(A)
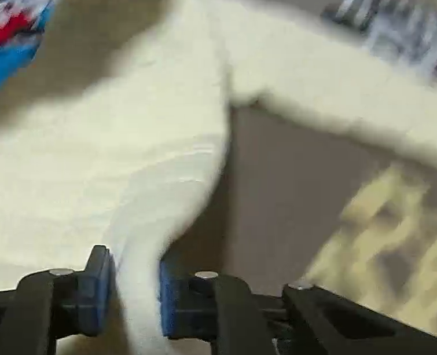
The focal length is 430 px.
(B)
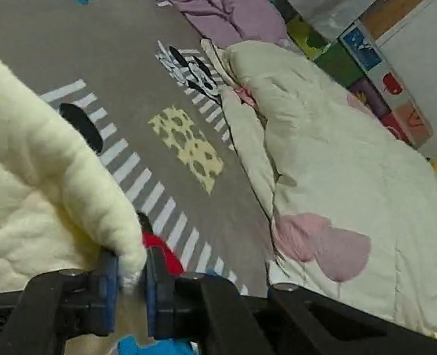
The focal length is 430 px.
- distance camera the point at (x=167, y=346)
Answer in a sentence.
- It's 36.9 centimeters away.
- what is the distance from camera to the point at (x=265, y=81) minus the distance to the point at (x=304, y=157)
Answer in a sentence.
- That's about 19.0 centimeters.
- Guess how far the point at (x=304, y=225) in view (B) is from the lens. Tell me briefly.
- 68.1 centimeters, roughly.
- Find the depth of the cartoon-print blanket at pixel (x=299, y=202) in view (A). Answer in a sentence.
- I'd estimate 29.9 centimeters.
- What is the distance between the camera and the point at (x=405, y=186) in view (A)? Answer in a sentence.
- It's roughly 32.4 centimeters from the lens.
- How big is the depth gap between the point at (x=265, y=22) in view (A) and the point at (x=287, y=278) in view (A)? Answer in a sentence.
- My estimate is 19.7 centimeters.
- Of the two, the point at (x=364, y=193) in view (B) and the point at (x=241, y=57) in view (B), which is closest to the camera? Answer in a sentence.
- Pretty sure it's the point at (x=364, y=193) in view (B).
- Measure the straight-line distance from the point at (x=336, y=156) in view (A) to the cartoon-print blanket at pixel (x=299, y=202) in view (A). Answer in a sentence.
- I get 6.1 centimeters.
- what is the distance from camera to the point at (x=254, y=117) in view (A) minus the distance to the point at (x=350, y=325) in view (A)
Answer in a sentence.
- I'd say 27.0 centimeters.
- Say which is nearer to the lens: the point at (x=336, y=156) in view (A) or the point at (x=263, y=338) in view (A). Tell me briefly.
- Should be the point at (x=263, y=338) in view (A).
